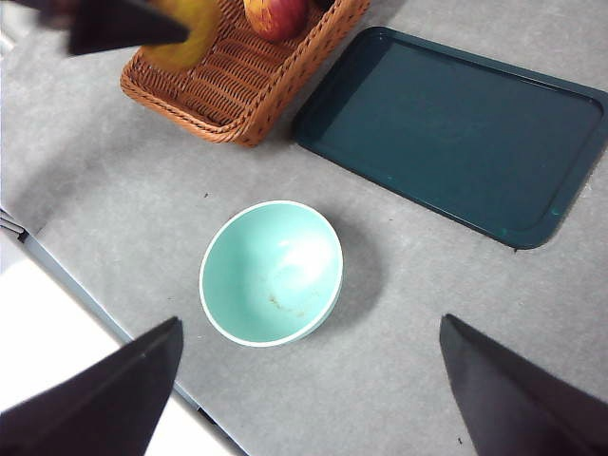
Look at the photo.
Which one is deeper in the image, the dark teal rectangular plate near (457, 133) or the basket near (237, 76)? basket
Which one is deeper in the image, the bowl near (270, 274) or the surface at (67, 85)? surface at (67, 85)
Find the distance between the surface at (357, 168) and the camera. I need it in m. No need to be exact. 0.41
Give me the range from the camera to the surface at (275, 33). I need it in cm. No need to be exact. 47
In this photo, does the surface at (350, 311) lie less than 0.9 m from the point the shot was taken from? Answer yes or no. Yes
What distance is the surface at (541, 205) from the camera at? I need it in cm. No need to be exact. 35
